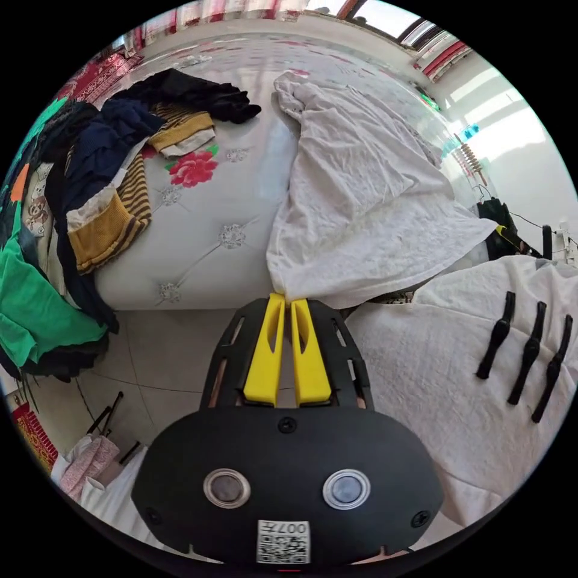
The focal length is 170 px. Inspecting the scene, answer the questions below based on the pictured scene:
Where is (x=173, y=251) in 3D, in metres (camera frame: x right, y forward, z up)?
(-0.172, 0.209, 0.062)

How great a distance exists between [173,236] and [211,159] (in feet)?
0.506

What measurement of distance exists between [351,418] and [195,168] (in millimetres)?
356

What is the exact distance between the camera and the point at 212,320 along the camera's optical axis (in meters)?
1.101

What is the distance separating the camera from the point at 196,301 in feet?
0.776

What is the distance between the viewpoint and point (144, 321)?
3.281 feet

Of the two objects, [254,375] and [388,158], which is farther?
[388,158]

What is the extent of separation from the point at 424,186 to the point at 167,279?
2.014ft

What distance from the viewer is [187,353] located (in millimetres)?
1049

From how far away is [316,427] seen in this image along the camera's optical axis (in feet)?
0.148

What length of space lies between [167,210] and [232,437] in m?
0.297

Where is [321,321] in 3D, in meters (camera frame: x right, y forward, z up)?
(0.018, 0.097, -0.016)

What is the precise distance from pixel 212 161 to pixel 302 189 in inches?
6.60

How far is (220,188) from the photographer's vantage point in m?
0.222

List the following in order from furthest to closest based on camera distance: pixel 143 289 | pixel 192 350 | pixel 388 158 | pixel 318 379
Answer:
pixel 192 350 > pixel 388 158 > pixel 143 289 > pixel 318 379

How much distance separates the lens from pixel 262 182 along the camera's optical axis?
0.770 ft

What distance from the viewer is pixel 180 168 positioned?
20.8cm

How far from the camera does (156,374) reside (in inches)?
38.76

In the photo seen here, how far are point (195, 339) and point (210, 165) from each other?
1.138m

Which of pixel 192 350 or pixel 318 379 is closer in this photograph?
pixel 318 379

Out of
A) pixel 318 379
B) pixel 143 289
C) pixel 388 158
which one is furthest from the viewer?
pixel 388 158

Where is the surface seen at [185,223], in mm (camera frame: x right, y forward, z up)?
(-157, 211, 105)

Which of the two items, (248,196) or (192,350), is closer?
(248,196)
